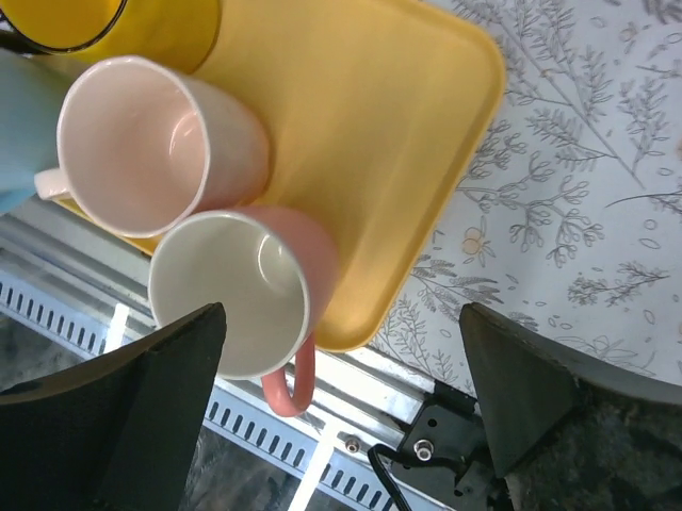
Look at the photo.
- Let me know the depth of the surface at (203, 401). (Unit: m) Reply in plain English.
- 0.125 m, roughly.
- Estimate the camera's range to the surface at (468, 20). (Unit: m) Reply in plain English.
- Estimated at 0.241 m.
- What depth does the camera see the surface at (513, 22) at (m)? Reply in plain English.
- Its depth is about 0.236 m.
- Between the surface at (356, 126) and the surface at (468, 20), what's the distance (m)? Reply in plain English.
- About 0.088 m apart.
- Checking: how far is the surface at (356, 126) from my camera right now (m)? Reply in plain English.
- 0.264 m.
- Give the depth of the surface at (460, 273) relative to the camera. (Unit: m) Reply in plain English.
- Roughly 0.271 m from the viewpoint.
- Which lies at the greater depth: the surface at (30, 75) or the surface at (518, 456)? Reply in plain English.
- The surface at (30, 75) lies farther out.
